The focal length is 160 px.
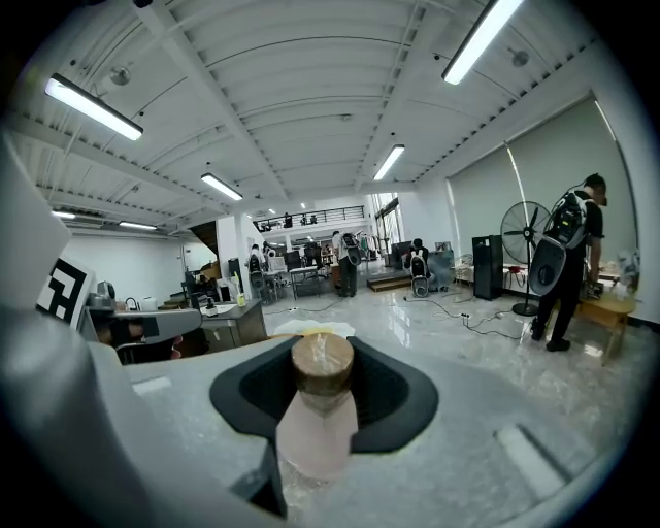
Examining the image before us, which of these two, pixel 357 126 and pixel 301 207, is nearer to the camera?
pixel 357 126

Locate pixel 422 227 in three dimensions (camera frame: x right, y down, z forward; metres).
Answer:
(2.820, -1.002, 4.120)

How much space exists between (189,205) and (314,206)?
13.348 ft

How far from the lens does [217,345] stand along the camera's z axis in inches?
52.32

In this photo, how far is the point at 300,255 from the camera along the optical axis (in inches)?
182.81

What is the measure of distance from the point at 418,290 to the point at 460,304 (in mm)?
897

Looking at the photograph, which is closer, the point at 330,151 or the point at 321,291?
the point at 330,151

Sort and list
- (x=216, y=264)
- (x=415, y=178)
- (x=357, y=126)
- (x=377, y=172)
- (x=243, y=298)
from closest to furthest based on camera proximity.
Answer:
(x=243, y=298) < (x=357, y=126) < (x=377, y=172) < (x=415, y=178) < (x=216, y=264)

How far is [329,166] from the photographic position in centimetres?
287.4

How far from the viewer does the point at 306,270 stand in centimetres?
387.9

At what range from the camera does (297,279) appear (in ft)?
14.320

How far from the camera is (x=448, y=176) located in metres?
2.793

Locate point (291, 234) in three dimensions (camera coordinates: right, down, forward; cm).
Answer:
(-138.8, -103.7, 591.2)

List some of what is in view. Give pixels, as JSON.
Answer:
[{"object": "round brown lid", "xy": [321, 364]}]

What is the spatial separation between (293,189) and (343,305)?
3.070 m

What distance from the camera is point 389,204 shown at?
5.273 metres

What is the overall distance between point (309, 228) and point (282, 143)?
12.937ft

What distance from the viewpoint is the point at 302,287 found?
4.250 m
